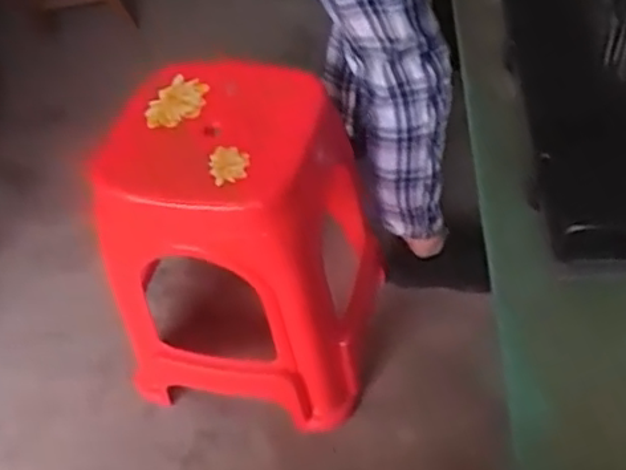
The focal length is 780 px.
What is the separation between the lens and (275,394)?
1.266 m

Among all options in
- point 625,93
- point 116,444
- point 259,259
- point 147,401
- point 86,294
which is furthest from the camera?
point 86,294

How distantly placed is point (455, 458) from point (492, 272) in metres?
0.542

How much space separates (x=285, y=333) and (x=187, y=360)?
19.6 centimetres

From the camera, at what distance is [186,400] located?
4.538 feet

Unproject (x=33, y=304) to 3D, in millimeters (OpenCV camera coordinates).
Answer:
(-554, 138, 1550)

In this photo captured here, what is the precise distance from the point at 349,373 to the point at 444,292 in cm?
24.5

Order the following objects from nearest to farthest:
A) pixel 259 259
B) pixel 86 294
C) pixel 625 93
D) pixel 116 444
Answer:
pixel 625 93 → pixel 259 259 → pixel 116 444 → pixel 86 294

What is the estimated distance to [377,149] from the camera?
1.251m

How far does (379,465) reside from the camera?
1.240 m

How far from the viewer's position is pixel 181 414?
4.457ft

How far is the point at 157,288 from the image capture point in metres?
1.591

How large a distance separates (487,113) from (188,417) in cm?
77.1

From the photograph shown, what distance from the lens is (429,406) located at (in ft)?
4.139

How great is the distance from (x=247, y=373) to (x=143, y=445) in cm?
20.9

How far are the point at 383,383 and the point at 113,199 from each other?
549 millimetres

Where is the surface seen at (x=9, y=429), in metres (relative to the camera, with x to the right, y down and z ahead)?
(-0.526, 0.337, 1.356)

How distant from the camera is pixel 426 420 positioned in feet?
4.096

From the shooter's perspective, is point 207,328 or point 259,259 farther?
point 207,328

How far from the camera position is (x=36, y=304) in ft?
5.093

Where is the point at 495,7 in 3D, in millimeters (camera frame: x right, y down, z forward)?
(226, -282, 965)

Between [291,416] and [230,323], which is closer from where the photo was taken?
[291,416]

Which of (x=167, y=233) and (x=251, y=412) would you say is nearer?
(x=167, y=233)
